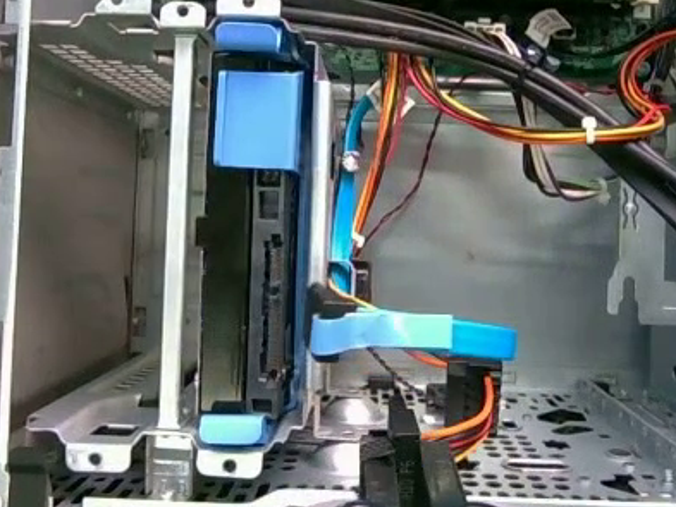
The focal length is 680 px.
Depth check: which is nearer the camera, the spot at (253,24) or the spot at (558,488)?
spot at (253,24)
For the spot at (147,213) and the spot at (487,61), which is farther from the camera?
spot at (147,213)
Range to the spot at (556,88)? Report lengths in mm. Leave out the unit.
249
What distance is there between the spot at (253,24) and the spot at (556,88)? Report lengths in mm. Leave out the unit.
128
